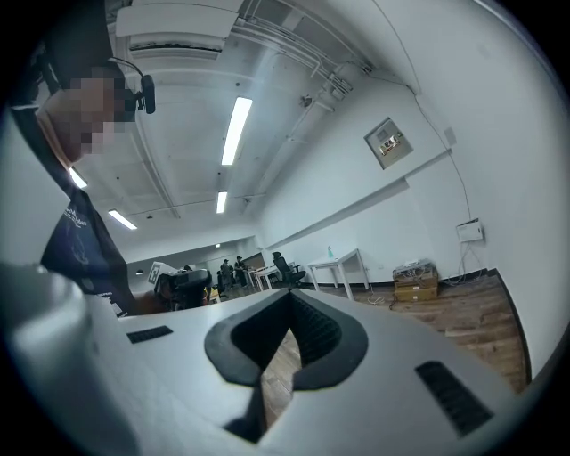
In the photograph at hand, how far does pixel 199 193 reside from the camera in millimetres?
3371

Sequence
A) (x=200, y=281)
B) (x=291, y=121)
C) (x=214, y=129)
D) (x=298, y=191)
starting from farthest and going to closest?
(x=298, y=191), (x=291, y=121), (x=214, y=129), (x=200, y=281)

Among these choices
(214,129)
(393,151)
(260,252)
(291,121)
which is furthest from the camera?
(260,252)

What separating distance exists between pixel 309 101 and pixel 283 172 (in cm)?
188.6

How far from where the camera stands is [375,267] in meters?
1.931

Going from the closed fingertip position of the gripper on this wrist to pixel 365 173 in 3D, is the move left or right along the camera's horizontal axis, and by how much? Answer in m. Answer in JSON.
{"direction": "right", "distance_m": 1.070}

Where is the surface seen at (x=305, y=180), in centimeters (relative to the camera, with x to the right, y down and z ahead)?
(30.6, -90.0, 269.6)

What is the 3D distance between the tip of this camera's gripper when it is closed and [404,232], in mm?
2100

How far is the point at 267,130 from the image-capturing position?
2.191 m

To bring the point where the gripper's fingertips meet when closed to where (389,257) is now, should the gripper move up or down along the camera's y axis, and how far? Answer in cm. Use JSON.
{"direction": "down", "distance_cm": 45.9}

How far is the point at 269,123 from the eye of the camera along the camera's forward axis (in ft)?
6.726

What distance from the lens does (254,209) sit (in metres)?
5.157

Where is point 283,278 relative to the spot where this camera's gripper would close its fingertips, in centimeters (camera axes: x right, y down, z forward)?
(-15.7, 131.9, 313.2)

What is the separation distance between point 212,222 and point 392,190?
5.184 metres

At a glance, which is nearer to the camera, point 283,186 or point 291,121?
point 291,121

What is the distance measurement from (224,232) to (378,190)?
4.746 metres

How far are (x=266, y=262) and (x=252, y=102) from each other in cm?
502.8

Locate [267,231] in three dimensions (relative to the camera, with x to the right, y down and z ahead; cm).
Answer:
(-76.8, 24.8, 453.0)

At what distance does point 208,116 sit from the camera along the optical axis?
1.595 m

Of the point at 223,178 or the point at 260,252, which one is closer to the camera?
the point at 223,178

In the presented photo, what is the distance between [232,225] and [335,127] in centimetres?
448.7

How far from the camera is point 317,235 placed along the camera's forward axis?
2912 millimetres

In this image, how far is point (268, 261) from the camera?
512.7cm

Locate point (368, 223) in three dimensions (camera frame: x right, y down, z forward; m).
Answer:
(1.227, 0.003, 1.946)

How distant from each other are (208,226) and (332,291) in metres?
4.418

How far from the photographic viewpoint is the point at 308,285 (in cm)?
334.9

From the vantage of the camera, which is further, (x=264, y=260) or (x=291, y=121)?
(x=264, y=260)
